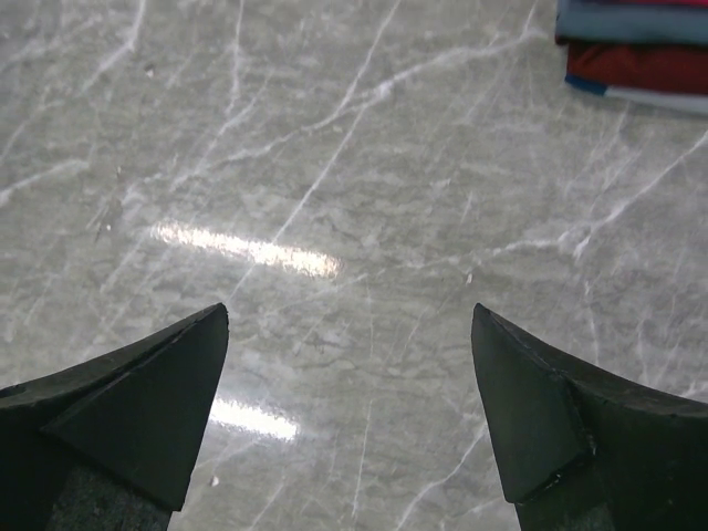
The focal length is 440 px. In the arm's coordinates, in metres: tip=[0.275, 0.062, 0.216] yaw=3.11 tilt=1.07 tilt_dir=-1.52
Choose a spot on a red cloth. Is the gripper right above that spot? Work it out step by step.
Red cloth: at (662, 69)
Spot straight below the gripper: (394, 335)
Gap right in the image: about 0.201 m
Gap up in the image: about 0.191 m
Image right, in the arm's axes = (cos(yaw), sin(yaw)) = (cos(3.11), sin(3.11)) = (-1.000, 0.032)
Image up, in the arm's axes = (-sin(yaw), cos(yaw)) = (-0.032, -1.000)
Move = gap right * image right + gap up * image up = 0.201 * (-1.000, 0.032) + 0.191 * (-0.032, -1.000) = (-0.207, -0.185) m
New position = tip + move = (0.275, 0.062) + (-0.207, -0.185) = (0.068, -0.123) m
Length of the move = sqrt((-0.207)^2 + (-0.185)^2) = 0.278 m
Lined up (within 0.02 m)? 0.278 >= 0.02, so no
